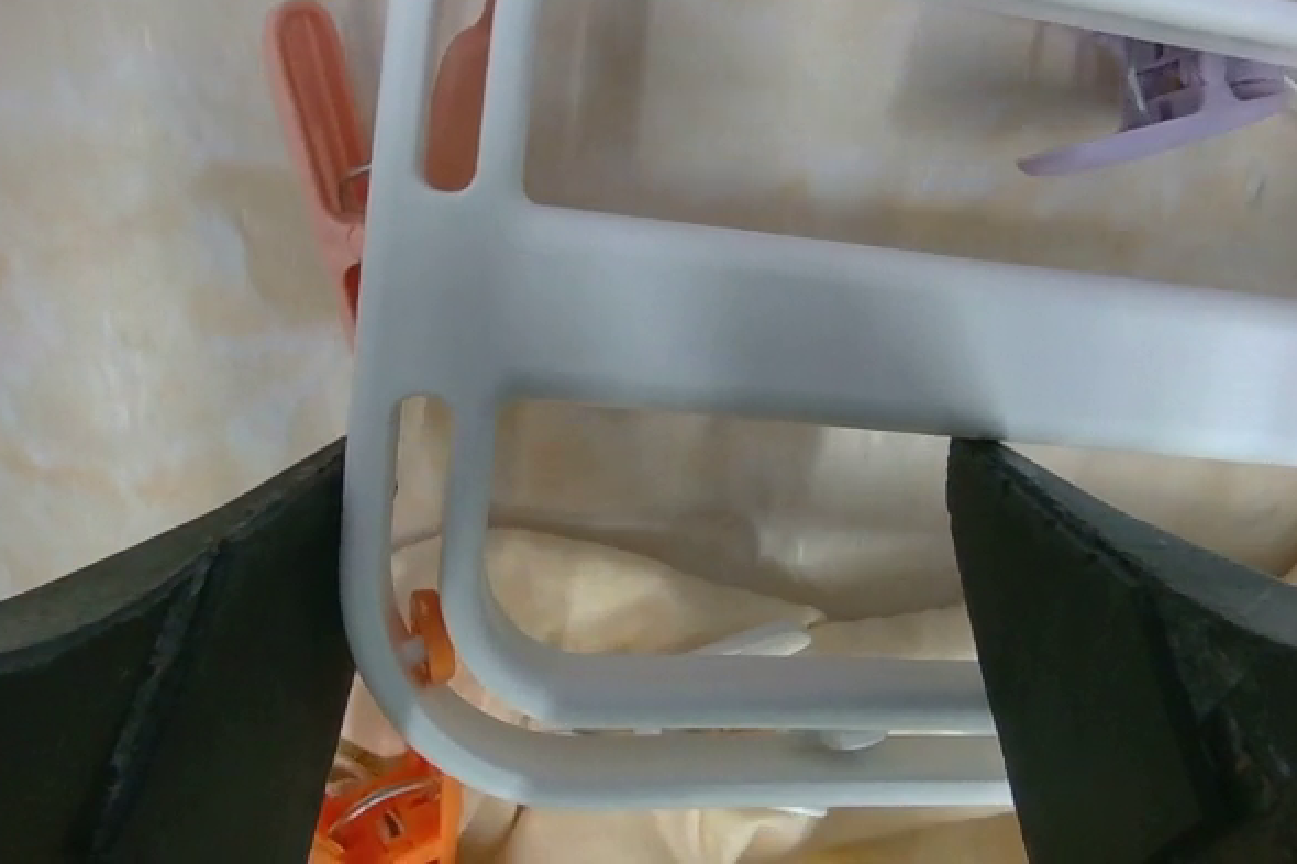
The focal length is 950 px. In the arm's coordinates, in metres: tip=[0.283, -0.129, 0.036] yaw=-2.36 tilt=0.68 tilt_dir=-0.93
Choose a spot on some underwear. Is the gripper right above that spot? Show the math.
Underwear: pixel (667, 607)
Where the gripper would land: (653, 416)
Error right in the picture ≈ 0.002 m
Error up in the picture ≈ -0.035 m
Picture right, in the arm's axes = (cos(yaw), sin(yaw)) = (cos(-2.36), sin(-2.36)) = (-0.710, -0.704)
Picture up, in the arm's axes = (-sin(yaw), cos(yaw)) = (0.704, -0.710)
Move = error right × picture right + error up × picture up = 0.002 × (-0.710, -0.704) + (-0.035) × (0.704, -0.710) = (-0.026, 0.023) m
New position = tip + move = (0.283, -0.129) + (-0.026, 0.023) = (0.257, -0.106) m
Length of the move = √((-0.026)² + 0.023²) = 0.035 m
Lined up (within 0.02 m)? 0.035 ≥ 0.02, so no
